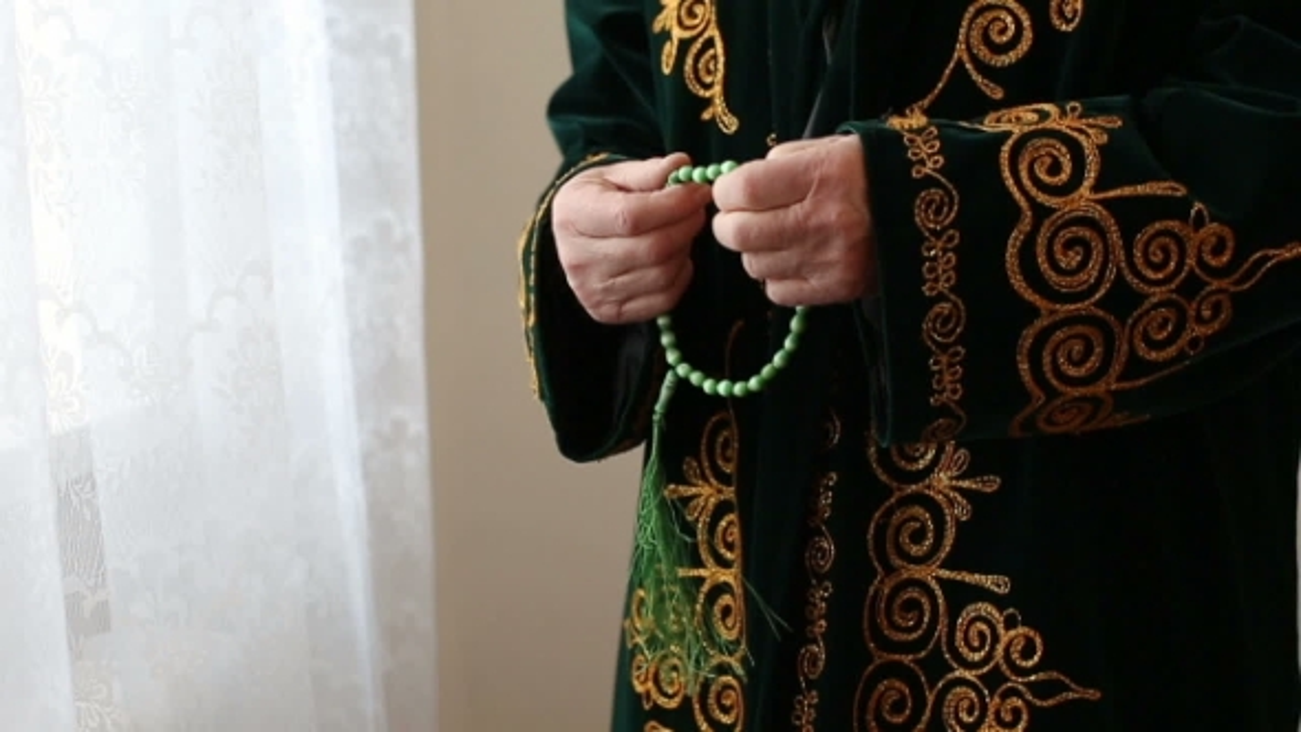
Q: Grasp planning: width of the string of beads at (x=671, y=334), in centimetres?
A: 7.9 centimetres.
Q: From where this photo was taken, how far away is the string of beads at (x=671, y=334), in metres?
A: 1.195 metres.
